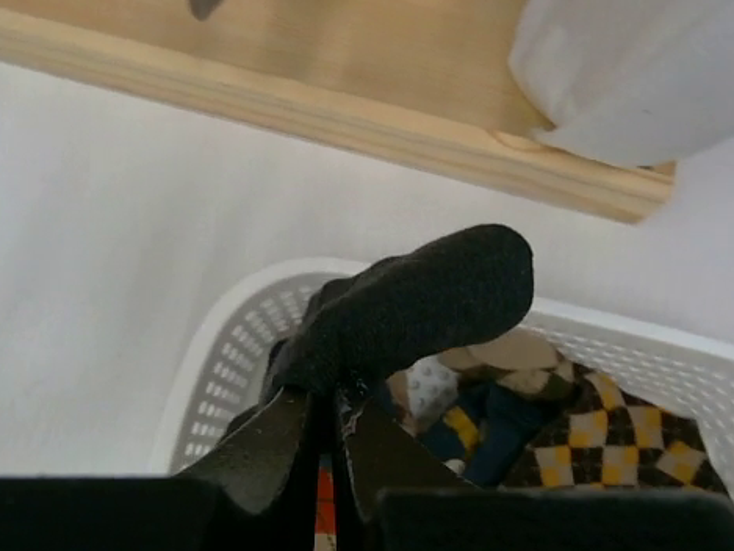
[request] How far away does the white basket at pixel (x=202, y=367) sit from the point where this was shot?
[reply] approx. 32.4cm
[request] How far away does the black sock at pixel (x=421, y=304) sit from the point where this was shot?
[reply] approx. 13.7cm
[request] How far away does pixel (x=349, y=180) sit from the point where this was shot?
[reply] approx. 44.8cm
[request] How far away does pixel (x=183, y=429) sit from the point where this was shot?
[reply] approx. 31.8cm
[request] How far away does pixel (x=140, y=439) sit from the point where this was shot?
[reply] approx. 39.1cm
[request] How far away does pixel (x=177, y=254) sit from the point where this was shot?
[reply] approx. 42.6cm
